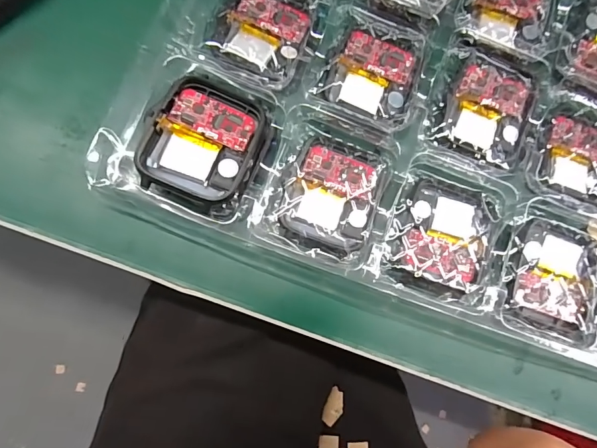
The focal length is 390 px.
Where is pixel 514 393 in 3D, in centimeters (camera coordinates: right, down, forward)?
(9.1, 7.1, 16.0)

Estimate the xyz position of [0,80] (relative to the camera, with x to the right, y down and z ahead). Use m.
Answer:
(-0.118, -0.057, 0.165)

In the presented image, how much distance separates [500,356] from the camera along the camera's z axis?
0.529 ft

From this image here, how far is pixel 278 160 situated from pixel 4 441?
0.904 metres

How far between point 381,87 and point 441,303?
94 millimetres

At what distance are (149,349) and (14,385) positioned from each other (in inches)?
28.64

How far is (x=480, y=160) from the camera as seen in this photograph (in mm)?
157

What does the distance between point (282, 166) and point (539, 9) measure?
0.144m

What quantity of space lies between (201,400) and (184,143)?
0.151 m

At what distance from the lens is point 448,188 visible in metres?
0.159

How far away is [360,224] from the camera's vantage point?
156 millimetres

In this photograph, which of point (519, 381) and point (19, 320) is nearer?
point (519, 381)

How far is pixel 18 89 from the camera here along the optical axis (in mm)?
166

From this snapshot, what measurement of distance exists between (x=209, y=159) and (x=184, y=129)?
0.047 ft

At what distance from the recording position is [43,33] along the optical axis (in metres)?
0.170

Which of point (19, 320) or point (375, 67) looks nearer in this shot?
point (375, 67)

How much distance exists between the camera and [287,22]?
0.557 ft

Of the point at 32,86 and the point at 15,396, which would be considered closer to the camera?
the point at 32,86

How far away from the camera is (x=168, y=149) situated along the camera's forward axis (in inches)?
5.77

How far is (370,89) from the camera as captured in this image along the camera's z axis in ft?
0.554

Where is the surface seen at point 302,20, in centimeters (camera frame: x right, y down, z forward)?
(0.2, -8.8, 16.9)
